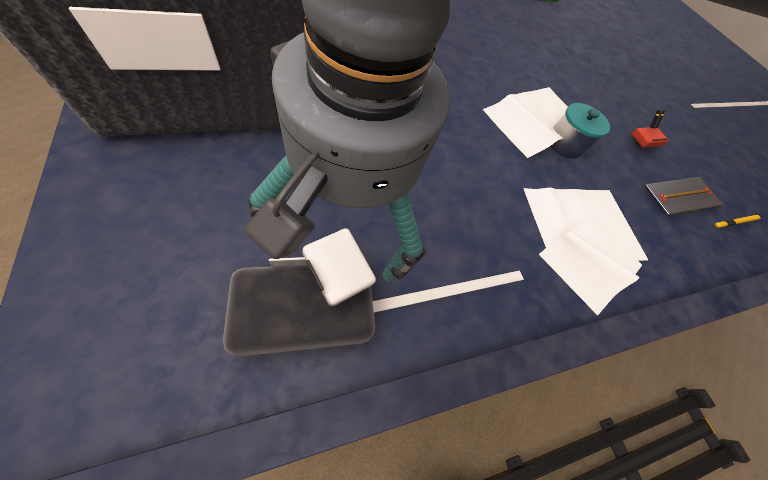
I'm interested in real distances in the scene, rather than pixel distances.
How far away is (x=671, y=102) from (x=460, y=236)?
1.085 metres

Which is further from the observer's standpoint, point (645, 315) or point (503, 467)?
point (503, 467)

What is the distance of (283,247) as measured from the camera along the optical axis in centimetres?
14.4

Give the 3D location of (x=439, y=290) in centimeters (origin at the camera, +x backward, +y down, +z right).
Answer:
(-53.5, 9.5, 10.5)

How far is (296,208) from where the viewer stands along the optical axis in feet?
0.507

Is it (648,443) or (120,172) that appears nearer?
(120,172)

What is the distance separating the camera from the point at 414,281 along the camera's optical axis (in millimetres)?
539

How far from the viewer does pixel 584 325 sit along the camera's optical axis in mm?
530

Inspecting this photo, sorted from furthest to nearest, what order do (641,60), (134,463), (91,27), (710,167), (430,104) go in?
(641,60), (710,167), (91,27), (134,463), (430,104)

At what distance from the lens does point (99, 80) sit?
1.531ft

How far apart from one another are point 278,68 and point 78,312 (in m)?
0.527

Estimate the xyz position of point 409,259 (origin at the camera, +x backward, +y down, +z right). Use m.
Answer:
(-0.238, 0.016, 0.021)

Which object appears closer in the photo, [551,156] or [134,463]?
[134,463]

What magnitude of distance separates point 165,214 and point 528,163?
82.4 centimetres

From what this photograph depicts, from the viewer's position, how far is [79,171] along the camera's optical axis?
52.6 centimetres

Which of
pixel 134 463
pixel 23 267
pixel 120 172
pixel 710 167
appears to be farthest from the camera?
pixel 710 167

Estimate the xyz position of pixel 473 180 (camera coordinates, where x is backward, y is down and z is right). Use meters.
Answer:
(-0.684, -0.143, 0.216)

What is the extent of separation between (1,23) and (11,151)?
1.503 m

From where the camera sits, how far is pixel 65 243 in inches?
18.34

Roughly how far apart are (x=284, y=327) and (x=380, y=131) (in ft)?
1.149

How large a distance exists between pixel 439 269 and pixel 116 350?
0.529 meters

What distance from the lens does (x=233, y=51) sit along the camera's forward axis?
1.566 feet

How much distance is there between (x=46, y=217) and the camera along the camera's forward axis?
0.479 m
